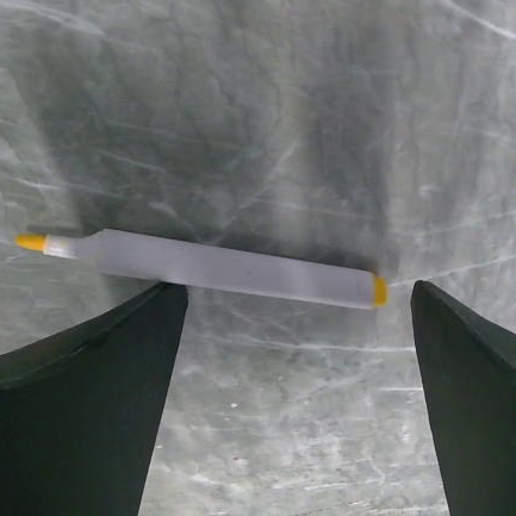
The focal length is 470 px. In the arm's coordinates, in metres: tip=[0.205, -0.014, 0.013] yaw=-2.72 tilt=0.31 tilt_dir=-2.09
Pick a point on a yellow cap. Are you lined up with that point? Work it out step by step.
Yellow cap: at (28, 241)
Spot straight below the gripper: (294, 276)
Gap right in the image ≈ -0.073 m
Gap up in the image ≈ 0.026 m
Image right, in the arm's axes = (cos(yaw), sin(yaw)) = (cos(-2.72), sin(-2.72)) = (-0.912, -0.409)
Image up, in the arm's axes = (-sin(yaw), cos(yaw)) = (0.409, -0.912)
Move = gap right × image right + gap up × image up = -0.073 × (-0.912, -0.409) + 0.026 × (0.409, -0.912) = (0.077, 0.006) m
New position = tip + move = (0.205, -0.014) + (0.077, 0.006) = (0.282, -0.008) m
Distance to move = √(0.077² + 0.006²) = 0.077 m
Lined up (within 0.02 m)? 0.077 ≥ 0.02, so no
